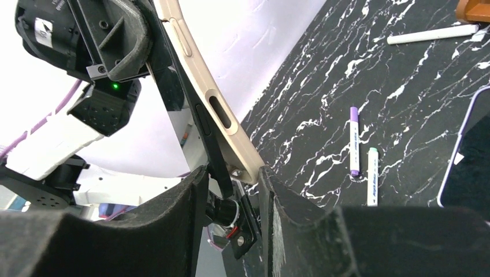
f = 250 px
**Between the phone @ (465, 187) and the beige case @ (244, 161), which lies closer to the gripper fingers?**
beige case

